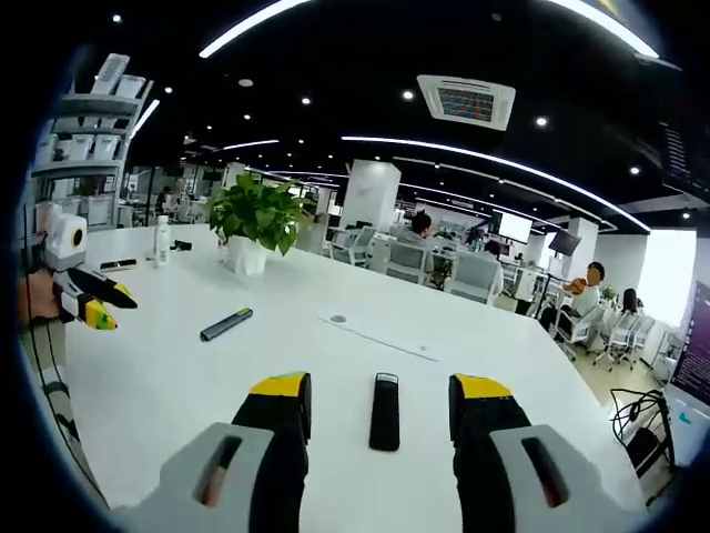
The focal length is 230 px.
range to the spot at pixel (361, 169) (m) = 5.4
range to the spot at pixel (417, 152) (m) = 4.9
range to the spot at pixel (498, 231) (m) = 3.0
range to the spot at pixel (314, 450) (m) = 0.2
